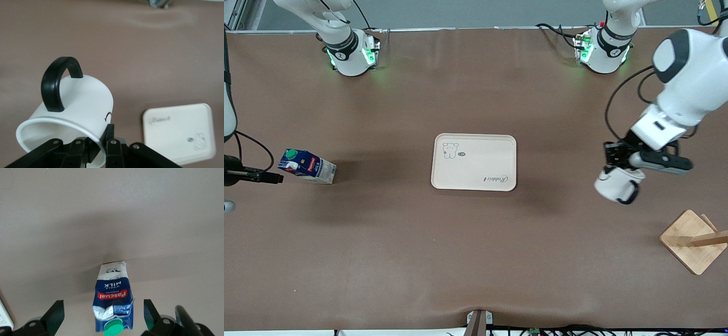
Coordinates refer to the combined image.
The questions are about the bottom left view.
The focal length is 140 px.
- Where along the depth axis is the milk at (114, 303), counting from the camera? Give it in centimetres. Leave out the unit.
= 22.6
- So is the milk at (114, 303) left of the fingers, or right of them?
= right
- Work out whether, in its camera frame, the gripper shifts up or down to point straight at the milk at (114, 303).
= down
